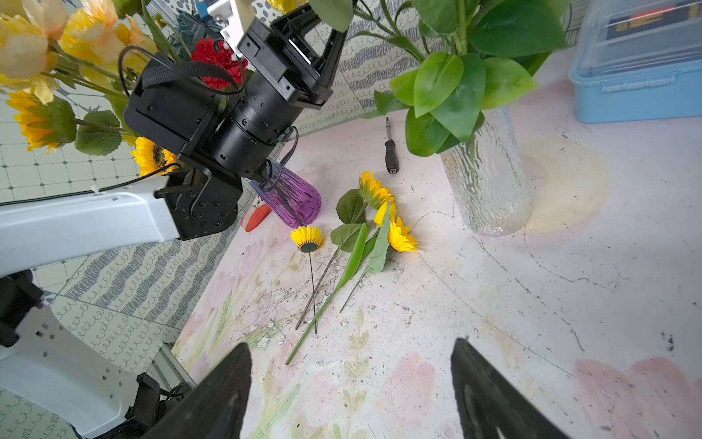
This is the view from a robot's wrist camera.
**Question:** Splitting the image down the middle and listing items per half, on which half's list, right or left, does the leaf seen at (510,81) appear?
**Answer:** Right.

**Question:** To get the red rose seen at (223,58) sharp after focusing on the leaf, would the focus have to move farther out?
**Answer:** Yes.

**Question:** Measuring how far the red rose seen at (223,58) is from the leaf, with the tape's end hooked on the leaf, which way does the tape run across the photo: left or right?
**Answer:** Left.

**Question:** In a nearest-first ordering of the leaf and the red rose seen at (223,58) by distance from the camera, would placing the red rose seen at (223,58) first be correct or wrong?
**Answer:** Wrong.

